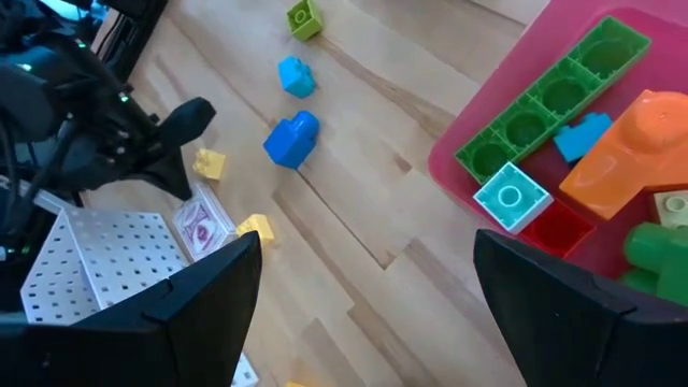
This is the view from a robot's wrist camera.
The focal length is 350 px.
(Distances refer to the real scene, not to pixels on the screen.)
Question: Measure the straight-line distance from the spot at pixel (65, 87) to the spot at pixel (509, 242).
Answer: 36.2 centimetres

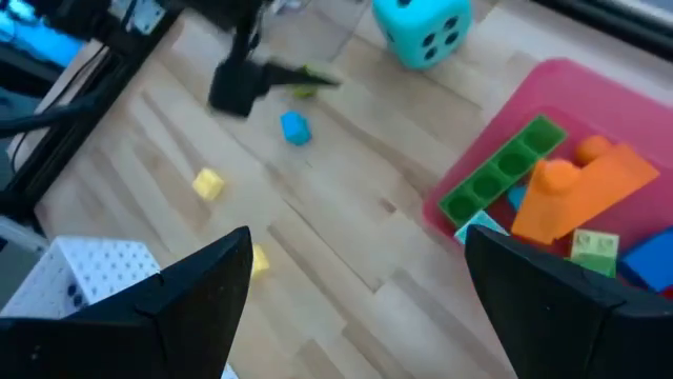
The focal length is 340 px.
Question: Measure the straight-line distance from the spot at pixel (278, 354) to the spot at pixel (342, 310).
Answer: 9.7 centimetres

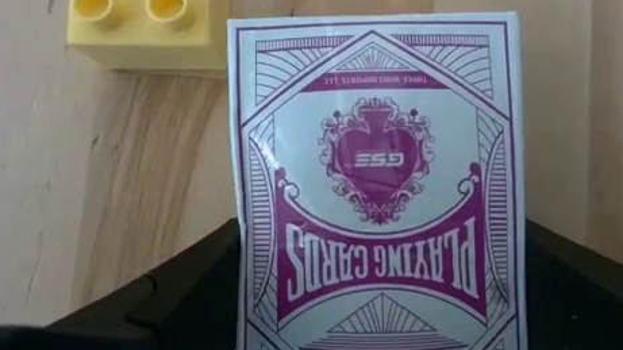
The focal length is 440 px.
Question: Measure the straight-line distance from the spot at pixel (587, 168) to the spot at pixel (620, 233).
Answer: 1.9 centimetres

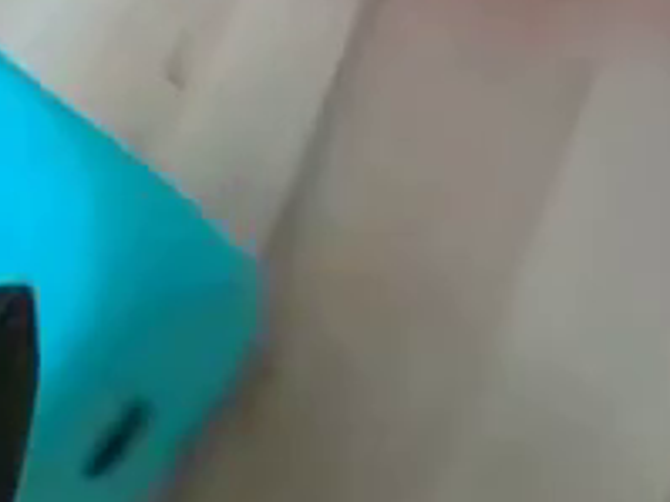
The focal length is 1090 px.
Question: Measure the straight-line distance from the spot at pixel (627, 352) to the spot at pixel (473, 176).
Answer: 5.0 centimetres

